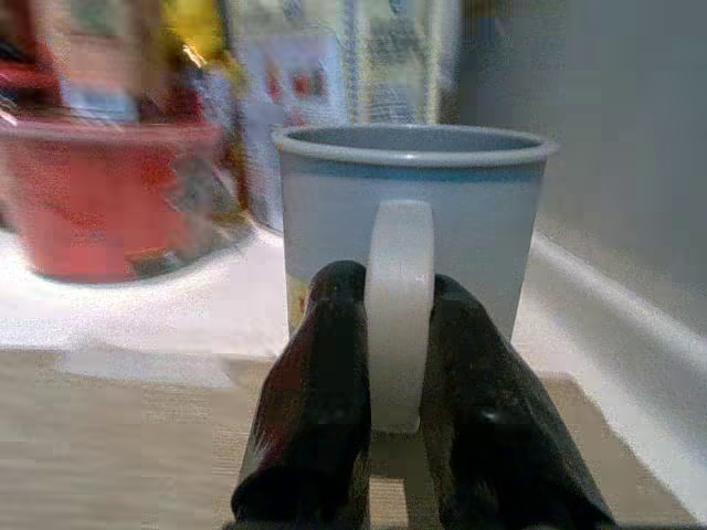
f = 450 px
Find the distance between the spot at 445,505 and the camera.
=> about 66 mm
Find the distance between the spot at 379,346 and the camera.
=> about 75 mm
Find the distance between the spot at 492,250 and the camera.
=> about 113 mm
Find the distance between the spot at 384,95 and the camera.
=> about 261 mm
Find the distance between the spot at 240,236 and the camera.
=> about 330 mm
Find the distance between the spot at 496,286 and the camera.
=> about 121 mm
